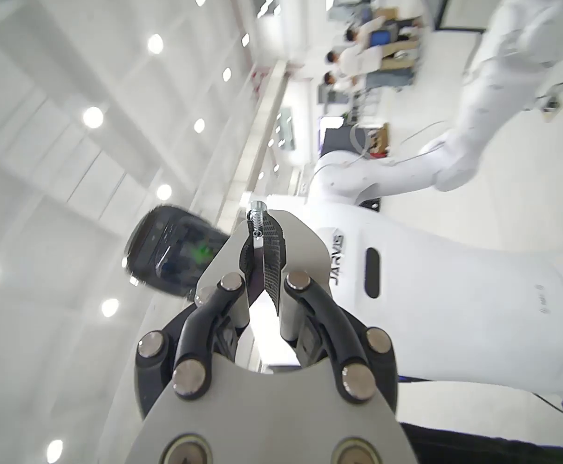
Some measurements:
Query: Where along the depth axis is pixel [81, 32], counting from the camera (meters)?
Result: 2.630 m
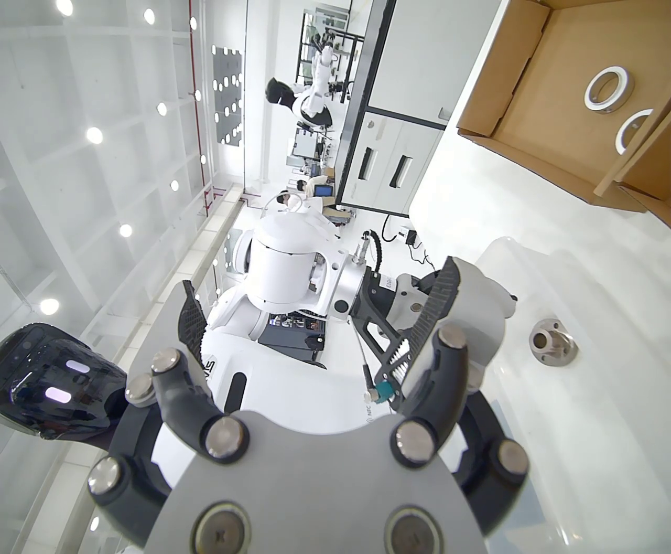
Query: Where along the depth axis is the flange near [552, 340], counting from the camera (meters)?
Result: 0.268 m
